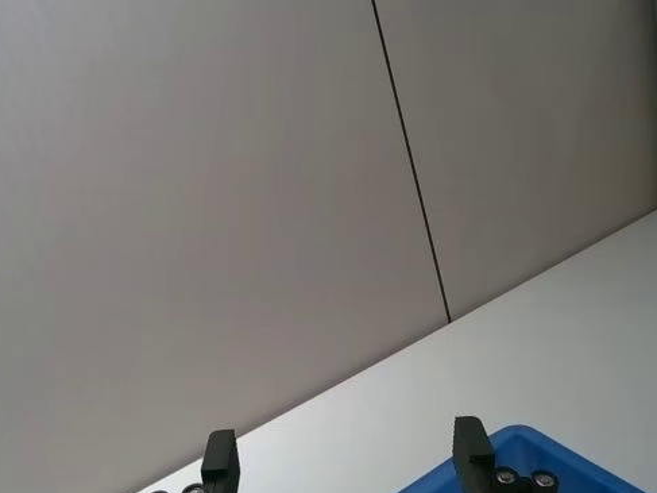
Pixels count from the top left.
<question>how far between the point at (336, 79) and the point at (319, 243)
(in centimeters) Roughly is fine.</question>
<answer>About 17 centimeters, straight-line.</answer>
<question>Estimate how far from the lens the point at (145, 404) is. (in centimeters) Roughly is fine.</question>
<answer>That's 49 centimeters.</answer>
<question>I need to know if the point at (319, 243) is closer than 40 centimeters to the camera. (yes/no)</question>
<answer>no</answer>
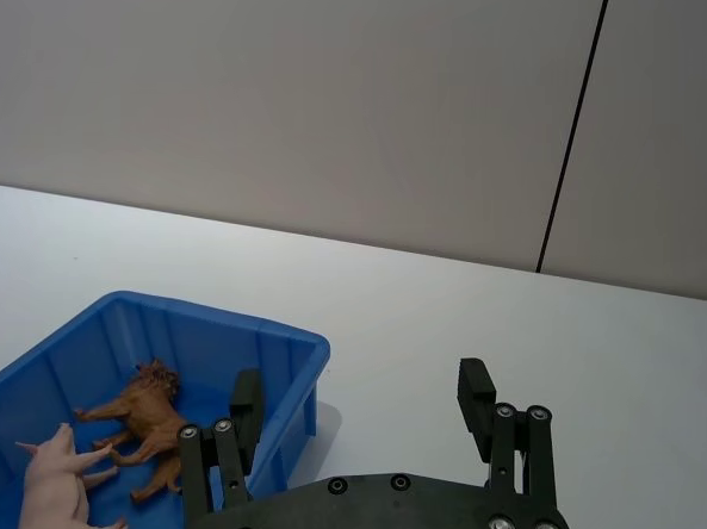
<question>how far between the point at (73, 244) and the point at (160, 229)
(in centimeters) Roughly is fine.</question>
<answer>About 10 centimeters, straight-line.</answer>
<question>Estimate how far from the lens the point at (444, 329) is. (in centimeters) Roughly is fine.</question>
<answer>That's 44 centimeters.</answer>
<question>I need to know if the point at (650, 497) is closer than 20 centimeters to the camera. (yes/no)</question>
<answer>no</answer>
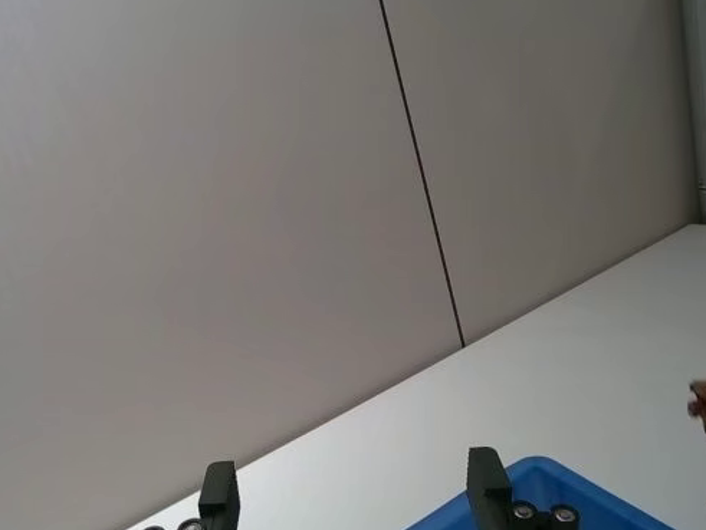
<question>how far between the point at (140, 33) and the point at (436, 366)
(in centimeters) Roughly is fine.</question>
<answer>About 43 centimeters, straight-line.</answer>
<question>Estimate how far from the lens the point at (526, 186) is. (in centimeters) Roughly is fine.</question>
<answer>That's 68 centimeters.</answer>
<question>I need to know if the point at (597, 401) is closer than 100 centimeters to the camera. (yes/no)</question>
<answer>yes</answer>
